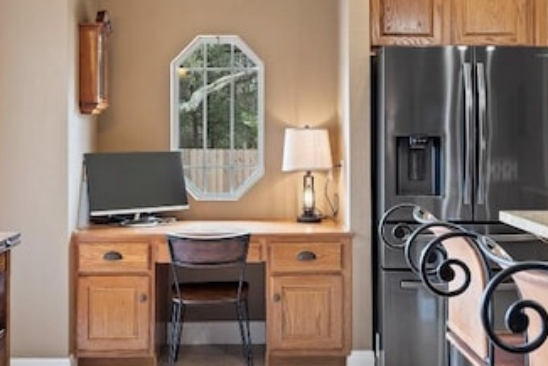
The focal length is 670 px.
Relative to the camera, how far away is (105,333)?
3851 millimetres

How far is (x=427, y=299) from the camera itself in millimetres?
3716

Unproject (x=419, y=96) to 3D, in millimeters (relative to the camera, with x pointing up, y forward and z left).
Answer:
(467, 3611, -783)

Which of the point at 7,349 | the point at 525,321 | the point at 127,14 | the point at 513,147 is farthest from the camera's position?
the point at 127,14

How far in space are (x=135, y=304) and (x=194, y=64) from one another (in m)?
1.62

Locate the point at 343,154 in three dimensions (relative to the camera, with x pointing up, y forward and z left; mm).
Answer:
(177, 4070, -418)

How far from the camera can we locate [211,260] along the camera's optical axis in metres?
3.60

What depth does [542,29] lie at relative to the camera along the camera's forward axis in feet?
12.9

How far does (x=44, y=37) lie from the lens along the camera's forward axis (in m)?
3.60

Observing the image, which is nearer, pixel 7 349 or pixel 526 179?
pixel 7 349

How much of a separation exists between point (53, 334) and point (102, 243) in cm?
55

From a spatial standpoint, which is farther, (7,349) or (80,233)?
(80,233)

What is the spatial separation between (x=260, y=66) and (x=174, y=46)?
0.59 meters

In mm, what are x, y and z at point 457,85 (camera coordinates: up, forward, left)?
(528, 3588, -986)

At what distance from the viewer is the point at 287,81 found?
4.46 m

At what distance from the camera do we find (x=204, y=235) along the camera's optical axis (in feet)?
12.2

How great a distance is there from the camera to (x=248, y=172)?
451 cm

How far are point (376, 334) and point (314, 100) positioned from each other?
5.08 feet

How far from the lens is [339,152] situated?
4273mm

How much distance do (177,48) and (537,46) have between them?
224cm

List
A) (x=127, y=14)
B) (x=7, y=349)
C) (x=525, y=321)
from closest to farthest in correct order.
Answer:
(x=525, y=321) → (x=7, y=349) → (x=127, y=14)

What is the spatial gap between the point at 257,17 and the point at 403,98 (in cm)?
133
